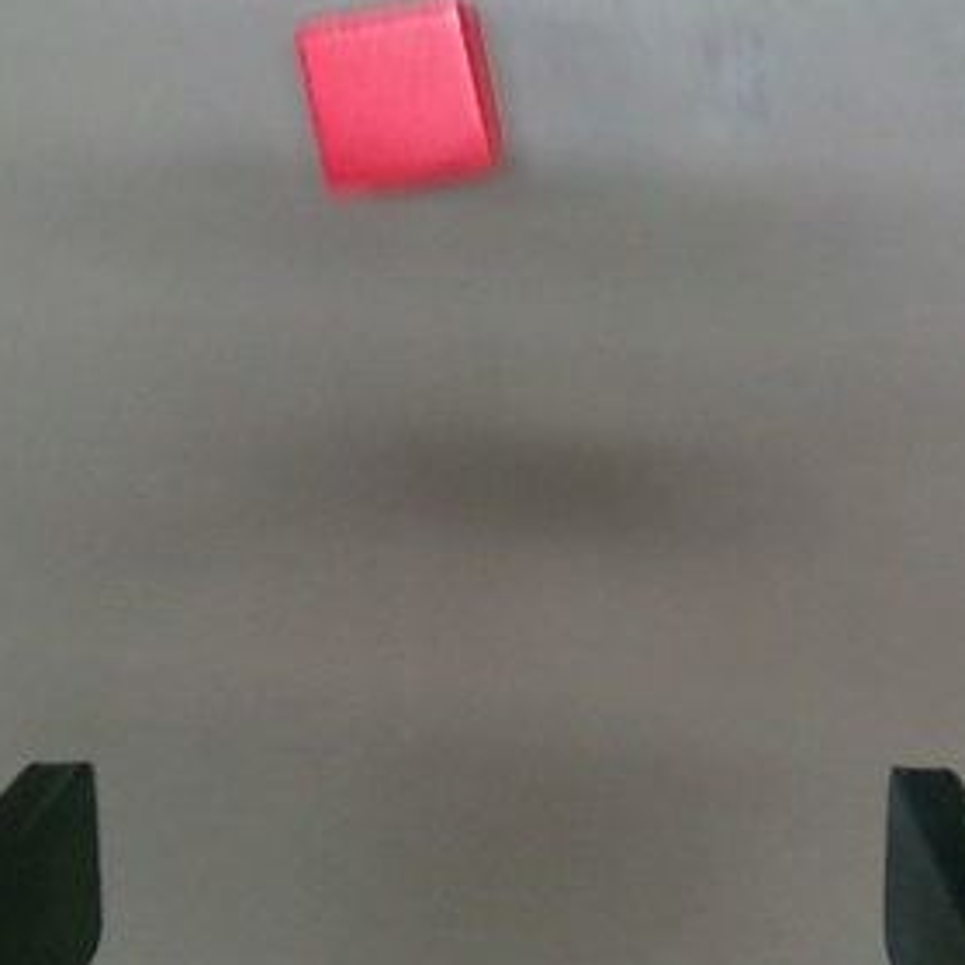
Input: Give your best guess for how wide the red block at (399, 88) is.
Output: Around 5 centimetres.
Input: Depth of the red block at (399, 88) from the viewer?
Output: Around 39 centimetres.
